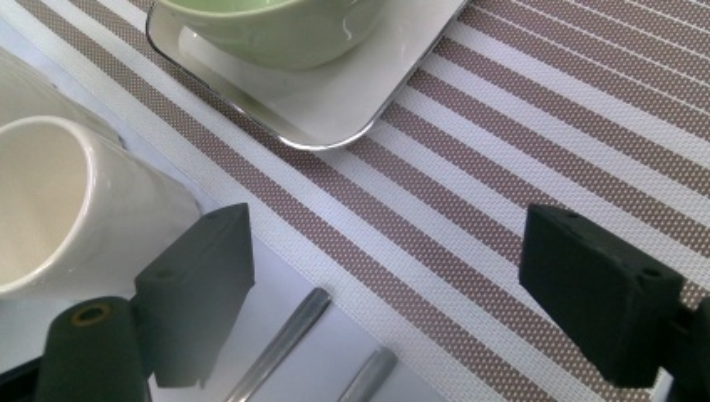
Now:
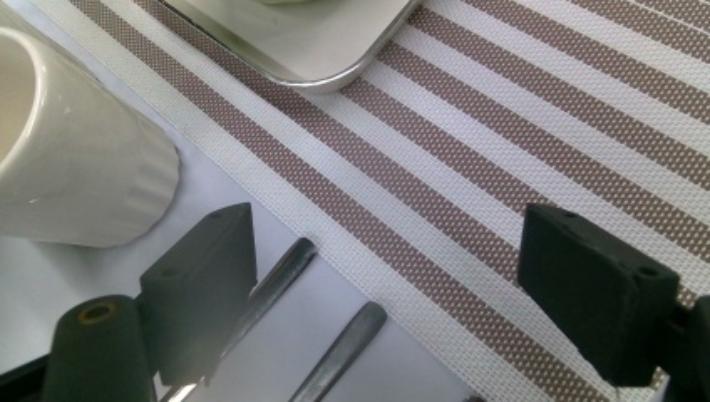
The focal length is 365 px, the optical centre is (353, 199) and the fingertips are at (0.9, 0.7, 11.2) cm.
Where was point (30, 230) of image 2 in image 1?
[71, 292]
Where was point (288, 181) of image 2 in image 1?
[302, 234]
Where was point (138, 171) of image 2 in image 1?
[165, 231]
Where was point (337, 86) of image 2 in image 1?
[345, 146]
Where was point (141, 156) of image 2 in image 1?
[169, 217]
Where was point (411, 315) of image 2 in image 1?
[418, 358]
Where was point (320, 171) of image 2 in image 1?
[331, 224]
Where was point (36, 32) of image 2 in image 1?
[66, 99]
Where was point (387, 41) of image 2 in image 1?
[389, 104]
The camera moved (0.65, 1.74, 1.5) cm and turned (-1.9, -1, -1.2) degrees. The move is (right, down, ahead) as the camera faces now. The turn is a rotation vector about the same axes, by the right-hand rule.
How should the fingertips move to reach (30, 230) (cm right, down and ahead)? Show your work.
Match in image 1: (71, 292)
Lens distortion: small
Corrected for the turn = (71, 292) rotated by (1.9, 1, 1.2) degrees = (81, 272)
Parallax in x = 81 - 30 = 51 px
Pixels from centre = 81 - 353 = -272 px
Depth = (focal length × move right - pixels from centre × move ahead) / parallax = (365 × 0.65 - (-272) × 1.5) / 51 = (237.25 - (-408)) / 51 = 645.25 / 51 = 12.7 cm
Right of the camera ≈ -11.4 cm
Down from the camera ≈ 1.1 cm
Offset = (right, down, depth) - fingertips = (-11.4, 1.1, 12.7) - (0.9, 0.7, 11.2) = (-12.3, 0.4, 1.5) cm
If I closed now, would that point be between the fingertips? no
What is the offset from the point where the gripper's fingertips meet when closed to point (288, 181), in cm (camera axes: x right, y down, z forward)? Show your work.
Match in image 1: (302, 234)
Lens distortion: small
Corrected for the turn = (302, 234) rotated by (1.9, 1, 1.2) degrees = (308, 221)
Parallax in y = 221 - 181 = 40 px
Pixels from centre = 221 - 199 = 22 px
Depth = (focal length × move down - pixels from centre × move ahead) / parallax = (365 × 1.74 - 22 × 1.5) / 40 = (635.1 - 33) / 40 = 602.1 / 40 = 15.1 cm
Right of the camera = (x - centre x) × depth / focal length = (288 - 353) × 15.1 / 365 = -2.7 cm
Down from the camera = (y - centre y) × depth / focal length = (181 - 199) × 15.1 / 365 = -0.7 cm
Offset = (right, down, depth) - fingertips = (-2.7, -0.7, 15.1) - (0.9, 0.7, 11.2) = (-3.6, -1.4, 3.9) cm
If I closed now, would that point be between the fingertips? no
